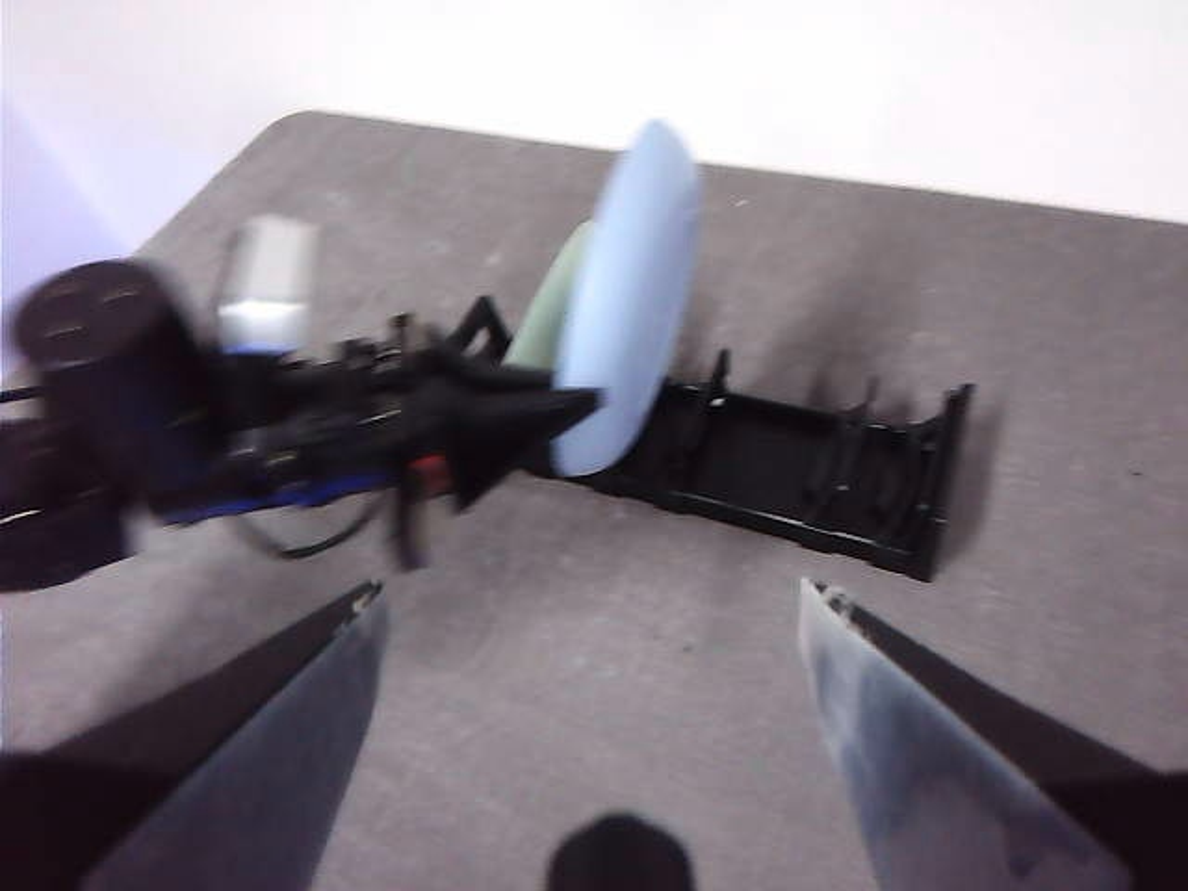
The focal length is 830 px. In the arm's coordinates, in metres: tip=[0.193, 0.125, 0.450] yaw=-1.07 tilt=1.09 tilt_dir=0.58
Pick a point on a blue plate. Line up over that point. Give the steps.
Blue plate: at (630, 299)
Where the gripper would land: below the image
Gap right in the image ≈ -0.013 m
Gap up in the image ≈ 0.275 m
Image right, in the arm's axes = (cos(yaw), sin(yaw)) = (cos(-1.07), sin(-1.07)) = (0.480, -0.877)
Image up, in the arm's axes = (-sin(yaw), cos(yaw)) = (0.877, 0.480)
Move = gap right × image right + gap up × image up = -0.013 × (0.480, -0.877) + 0.275 × (0.877, 0.480) = (0.235, 0.143) m
Goal = tip + move = (0.193, 0.125) + (0.235, 0.143) = (0.428, 0.268) m
Distance to move = √(0.235² + 0.143²) = 0.275 m
Already lined up (within 0.02 m)? 0.275 ≥ 0.02, so no
